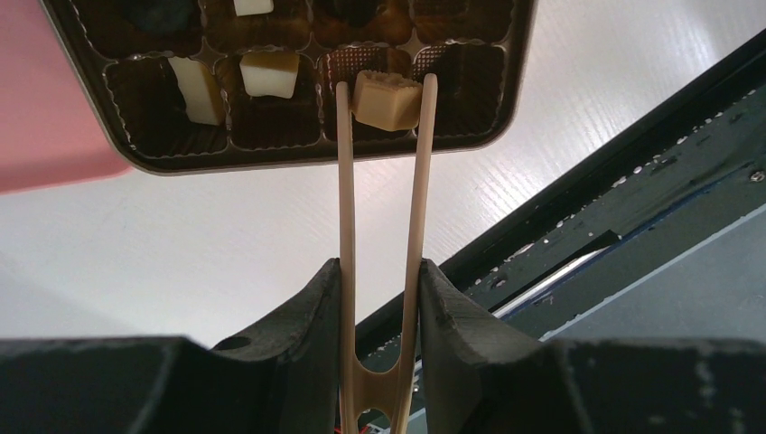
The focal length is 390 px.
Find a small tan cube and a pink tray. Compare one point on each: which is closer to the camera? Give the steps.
Small tan cube: pixel (387, 94), depth: about 13.6 cm
Pink tray: pixel (57, 151), depth: about 21.8 cm
Comparison: 13.6 < 21.8
Closer to the camera: small tan cube
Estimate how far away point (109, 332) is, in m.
0.308
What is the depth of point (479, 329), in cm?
7.9
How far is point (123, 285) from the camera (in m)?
0.282
